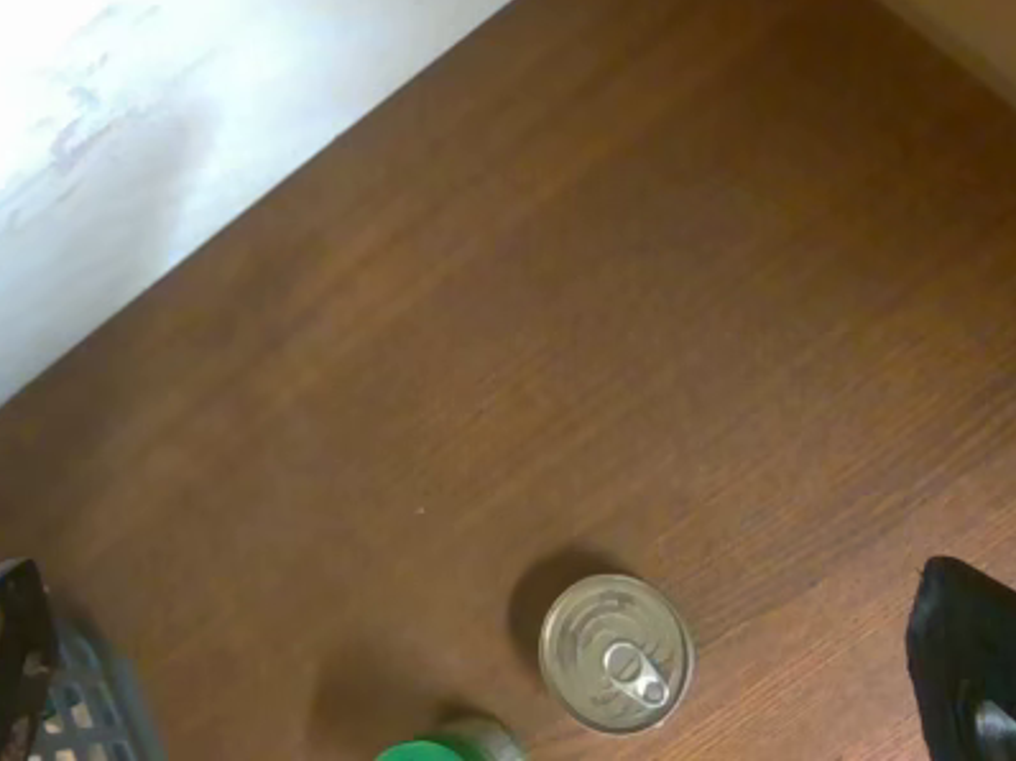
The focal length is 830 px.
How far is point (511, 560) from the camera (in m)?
0.471
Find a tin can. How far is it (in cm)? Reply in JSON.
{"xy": [616, 644], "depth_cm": 41.2}
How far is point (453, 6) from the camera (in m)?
0.573
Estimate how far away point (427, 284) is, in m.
0.544
